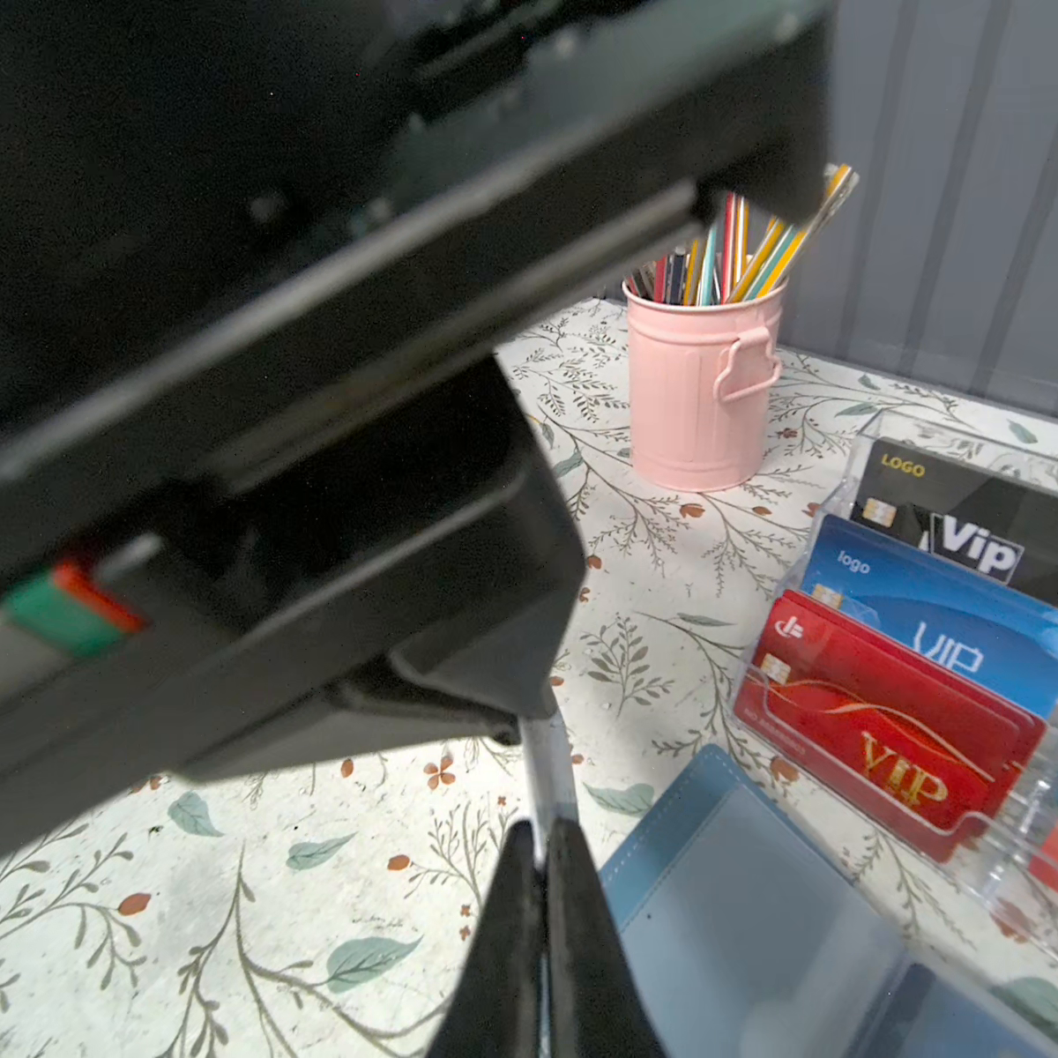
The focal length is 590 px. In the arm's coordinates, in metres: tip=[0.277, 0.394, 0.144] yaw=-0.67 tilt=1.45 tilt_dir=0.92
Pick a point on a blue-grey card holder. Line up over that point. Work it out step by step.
Blue-grey card holder: pixel (763, 953)
Spot straight below the gripper: (541, 854)
Gap right in the picture ≈ 0.056 m
Gap up in the picture ≈ 0.026 m, ignoring height (the point only appears below the landing spot because of the viewpoint)
Picture right, in the arm's axes = (cos(yaw), sin(yaw)) = (cos(-0.67), sin(-0.67)) = (0.784, -0.621)
Picture up, in the arm's axes = (-sin(yaw), cos(yaw)) = (0.621, 0.784)
Move = gap right * picture right + gap up * picture up = 0.056 * (0.784, -0.621) + 0.026 * (0.621, 0.784) = (0.060, -0.014) m
Target = tip + move = (0.277, 0.394) + (0.060, -0.014) = (0.337, 0.380) m
Distance to move = sqrt(0.060^2 + (-0.014)^2) = 0.062 m
Lined up already (within 0.02 m)? 0.062 >= 0.02, so no
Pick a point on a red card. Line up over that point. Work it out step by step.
Red card: pixel (905, 736)
Spot straight below the gripper: (541, 854)
Gap right in the picture ≈ 0.122 m
Gap up in the picture ≈ 0.084 m
Picture right, in the arm's axes = (cos(yaw), sin(yaw)) = (cos(-0.67), sin(-0.67)) = (0.784, -0.621)
Picture up, in the arm's axes = (-sin(yaw), cos(yaw)) = (0.621, 0.784)
Move = gap right * picture right + gap up * picture up = 0.122 * (0.784, -0.621) + 0.084 * (0.621, 0.784) = (0.148, -0.010) m
Target = tip + move = (0.277, 0.394) + (0.148, -0.010) = (0.425, 0.384) m
Distance to move = sqrt(0.148^2 + (-0.010)^2) = 0.148 m
Lined up already (within 0.02 m)? 0.148 >= 0.02, so no
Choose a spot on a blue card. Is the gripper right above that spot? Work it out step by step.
Blue card: pixel (998, 637)
Spot straight below the gripper: (541, 854)
Gap right in the picture ≈ 0.151 m
Gap up in the picture ≈ 0.095 m
Picture right, in the arm's axes = (cos(yaw), sin(yaw)) = (cos(-0.67), sin(-0.67)) = (0.784, -0.621)
Picture up, in the arm's axes = (-sin(yaw), cos(yaw)) = (0.621, 0.784)
Move = gap right * picture right + gap up * picture up = 0.151 * (0.784, -0.621) + 0.095 * (0.621, 0.784) = (0.177, -0.019) m
Target = tip + move = (0.277, 0.394) + (0.177, -0.019) = (0.454, 0.375) m
Distance to move = sqrt(0.177^2 + (-0.019)^2) = 0.178 m
Lined up (within 0.02 m)? 0.178 >= 0.02, so no
